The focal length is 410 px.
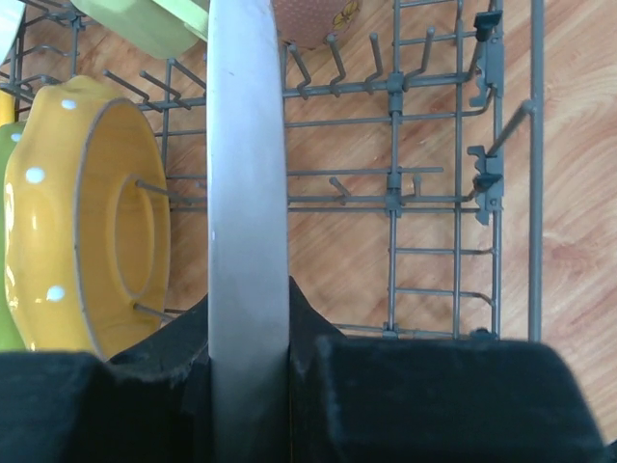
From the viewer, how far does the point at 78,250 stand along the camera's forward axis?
18.0 centimetres

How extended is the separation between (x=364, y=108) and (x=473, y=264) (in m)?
0.15

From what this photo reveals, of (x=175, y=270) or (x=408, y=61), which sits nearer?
(x=408, y=61)

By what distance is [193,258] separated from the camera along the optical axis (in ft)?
1.21

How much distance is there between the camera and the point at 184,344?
80 mm

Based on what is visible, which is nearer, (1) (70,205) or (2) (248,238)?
(2) (248,238)

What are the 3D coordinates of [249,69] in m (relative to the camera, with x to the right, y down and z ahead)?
(-0.013, -0.034, 0.087)

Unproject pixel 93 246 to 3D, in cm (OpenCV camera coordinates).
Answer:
(-10.9, 0.8, 20.0)

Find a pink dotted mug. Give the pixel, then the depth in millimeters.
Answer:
(315, 17), 268 millimeters

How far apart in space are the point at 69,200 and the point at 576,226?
328 millimetres

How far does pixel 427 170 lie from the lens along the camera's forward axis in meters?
0.31

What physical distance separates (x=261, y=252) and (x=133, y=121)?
20.5 cm

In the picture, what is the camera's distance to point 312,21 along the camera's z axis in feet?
0.89

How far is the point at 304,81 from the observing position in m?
0.34

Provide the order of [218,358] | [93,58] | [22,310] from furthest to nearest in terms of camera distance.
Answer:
[93,58]
[22,310]
[218,358]

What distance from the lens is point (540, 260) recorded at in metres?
0.17

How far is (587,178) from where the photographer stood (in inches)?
12.30

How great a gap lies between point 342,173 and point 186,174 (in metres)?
0.15
